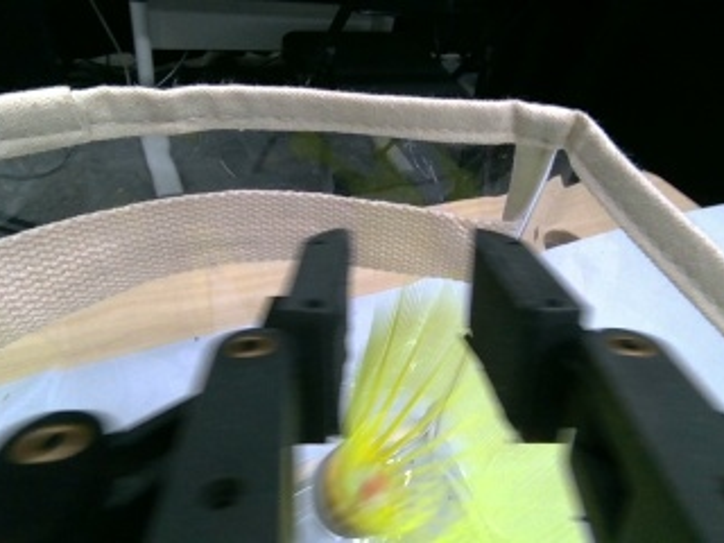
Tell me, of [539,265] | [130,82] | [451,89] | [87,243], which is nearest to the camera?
[539,265]

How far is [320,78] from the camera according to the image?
107.0cm

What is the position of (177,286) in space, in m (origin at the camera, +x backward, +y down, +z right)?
(-0.319, 0.009, -0.118)

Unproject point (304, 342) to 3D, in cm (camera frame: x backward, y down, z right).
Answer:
(-8.3, 1.2, -1.0)

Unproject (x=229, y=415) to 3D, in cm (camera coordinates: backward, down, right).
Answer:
(-6.2, 1.8, -1.7)

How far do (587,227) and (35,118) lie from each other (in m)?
0.49

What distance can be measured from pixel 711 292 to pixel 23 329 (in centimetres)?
15.6

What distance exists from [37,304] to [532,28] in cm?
141.3

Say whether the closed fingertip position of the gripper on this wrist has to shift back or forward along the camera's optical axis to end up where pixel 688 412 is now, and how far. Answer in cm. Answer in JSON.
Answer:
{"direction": "back", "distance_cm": 5.1}

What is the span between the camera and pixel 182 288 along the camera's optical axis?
0.32 meters

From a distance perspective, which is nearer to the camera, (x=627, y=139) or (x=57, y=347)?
(x=57, y=347)

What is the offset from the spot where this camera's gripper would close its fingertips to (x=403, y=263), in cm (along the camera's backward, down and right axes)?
(-3.7, -0.4, -0.1)

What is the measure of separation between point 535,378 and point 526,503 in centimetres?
21.1

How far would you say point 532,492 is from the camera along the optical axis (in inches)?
10.29

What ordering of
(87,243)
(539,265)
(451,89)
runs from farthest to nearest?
(451,89) → (87,243) → (539,265)

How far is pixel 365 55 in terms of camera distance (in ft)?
3.99

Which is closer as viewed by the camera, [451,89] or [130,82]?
[451,89]

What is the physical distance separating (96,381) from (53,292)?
156 mm

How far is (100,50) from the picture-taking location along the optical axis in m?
1.65

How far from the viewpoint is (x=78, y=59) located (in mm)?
1641

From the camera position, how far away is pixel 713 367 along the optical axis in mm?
358

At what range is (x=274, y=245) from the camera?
15.4 centimetres

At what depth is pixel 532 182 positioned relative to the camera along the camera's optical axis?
0.12 m

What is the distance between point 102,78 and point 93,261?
5.983ft

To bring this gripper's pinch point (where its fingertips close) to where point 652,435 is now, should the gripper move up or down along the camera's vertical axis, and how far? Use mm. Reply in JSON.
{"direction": "down", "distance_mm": 18}

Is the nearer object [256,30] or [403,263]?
[403,263]

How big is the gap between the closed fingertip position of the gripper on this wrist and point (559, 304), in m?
0.04
